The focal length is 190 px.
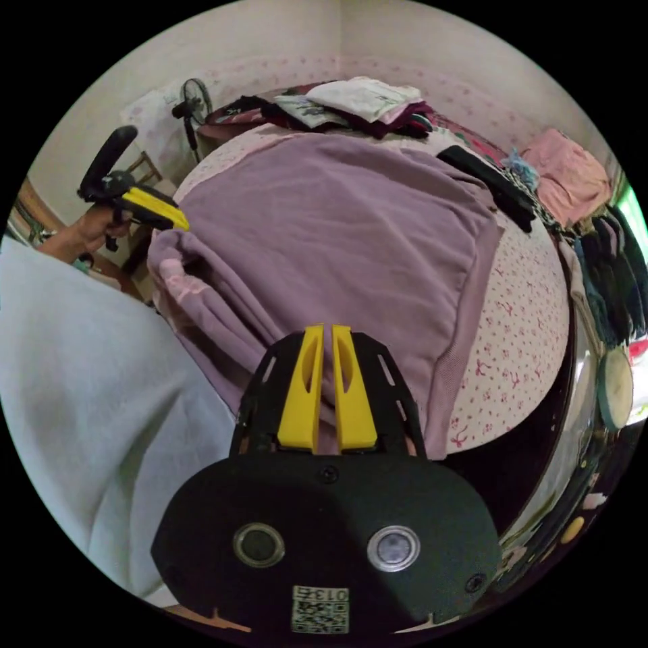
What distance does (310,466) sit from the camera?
0.154 feet

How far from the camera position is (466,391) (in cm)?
20.2

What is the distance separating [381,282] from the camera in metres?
0.230

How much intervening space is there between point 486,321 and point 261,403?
318 mm

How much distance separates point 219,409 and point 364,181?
1.423 feet

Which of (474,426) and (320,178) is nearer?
(474,426)

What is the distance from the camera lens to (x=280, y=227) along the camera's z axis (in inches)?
10.07

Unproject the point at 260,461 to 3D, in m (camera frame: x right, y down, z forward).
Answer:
(-0.020, 0.040, 0.047)

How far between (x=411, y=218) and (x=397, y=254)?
0.095 m

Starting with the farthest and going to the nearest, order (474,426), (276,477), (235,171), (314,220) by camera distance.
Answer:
1. (235,171)
2. (314,220)
3. (474,426)
4. (276,477)

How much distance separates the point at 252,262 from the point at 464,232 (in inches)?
14.01

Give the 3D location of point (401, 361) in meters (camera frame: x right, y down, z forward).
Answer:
(0.086, 0.035, 0.203)

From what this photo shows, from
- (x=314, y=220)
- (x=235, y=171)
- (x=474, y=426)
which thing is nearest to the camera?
(x=474, y=426)

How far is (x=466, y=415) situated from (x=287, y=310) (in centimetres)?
27.1

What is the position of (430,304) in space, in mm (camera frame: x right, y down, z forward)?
(136, -34, 222)

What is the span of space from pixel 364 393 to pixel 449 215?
37.9 centimetres

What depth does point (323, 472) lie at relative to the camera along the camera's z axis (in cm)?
4.6

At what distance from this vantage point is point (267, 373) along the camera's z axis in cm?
8.5

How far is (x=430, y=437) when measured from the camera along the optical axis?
0.590 ft

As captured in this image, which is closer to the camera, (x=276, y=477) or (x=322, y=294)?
(x=276, y=477)

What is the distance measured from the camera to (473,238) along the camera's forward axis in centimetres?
25.3

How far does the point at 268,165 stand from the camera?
0.311m

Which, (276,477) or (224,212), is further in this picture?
(224,212)
